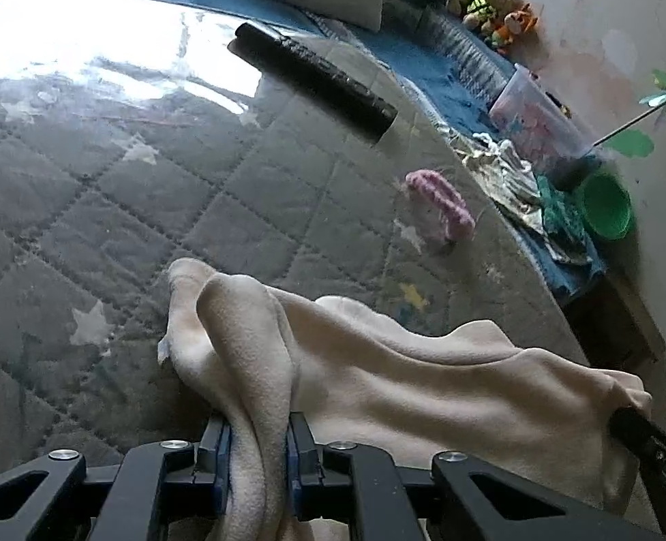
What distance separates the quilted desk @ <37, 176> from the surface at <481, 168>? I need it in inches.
I get 52.9 in.

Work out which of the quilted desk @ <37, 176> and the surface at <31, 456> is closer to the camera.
Looks like the surface at <31, 456>.

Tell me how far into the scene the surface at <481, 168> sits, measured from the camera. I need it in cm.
The camera is 140.4 cm from the surface at <481, 168>.

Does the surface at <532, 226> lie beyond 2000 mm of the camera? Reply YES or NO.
NO

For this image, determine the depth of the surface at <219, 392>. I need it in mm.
Depth: 151 mm.

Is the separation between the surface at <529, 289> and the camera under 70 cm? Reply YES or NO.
YES

